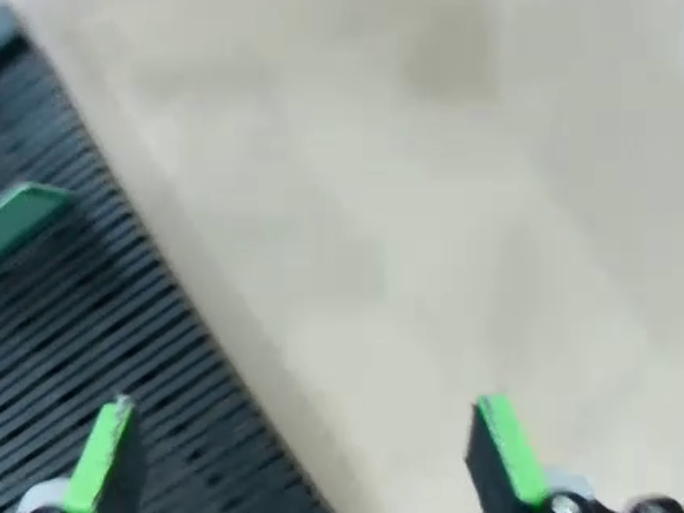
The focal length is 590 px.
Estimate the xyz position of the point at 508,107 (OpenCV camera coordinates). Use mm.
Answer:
(100, -89, 335)

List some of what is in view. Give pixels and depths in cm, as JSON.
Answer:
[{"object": "black ribbed rack", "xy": [70, 369], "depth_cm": 28.6}]

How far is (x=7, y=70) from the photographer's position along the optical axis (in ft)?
0.998

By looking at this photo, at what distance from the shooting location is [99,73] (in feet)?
1.092

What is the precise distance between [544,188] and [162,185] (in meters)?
0.222

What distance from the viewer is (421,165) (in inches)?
12.95

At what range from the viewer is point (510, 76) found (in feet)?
1.107

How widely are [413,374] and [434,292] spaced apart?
0.153ft

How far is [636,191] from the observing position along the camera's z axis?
331 mm

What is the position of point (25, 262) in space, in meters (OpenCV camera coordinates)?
(-0.176, 0.004, 0.293)

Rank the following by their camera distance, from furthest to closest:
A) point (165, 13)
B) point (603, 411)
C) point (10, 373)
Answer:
1. point (165, 13)
2. point (603, 411)
3. point (10, 373)

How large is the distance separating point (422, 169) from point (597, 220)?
110 mm

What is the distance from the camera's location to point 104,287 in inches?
11.52

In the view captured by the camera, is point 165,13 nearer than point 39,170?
No

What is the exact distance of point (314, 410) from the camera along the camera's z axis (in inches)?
12.20

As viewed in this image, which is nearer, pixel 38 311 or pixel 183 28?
pixel 38 311

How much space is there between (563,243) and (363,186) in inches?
4.78

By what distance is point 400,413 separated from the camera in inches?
12.25
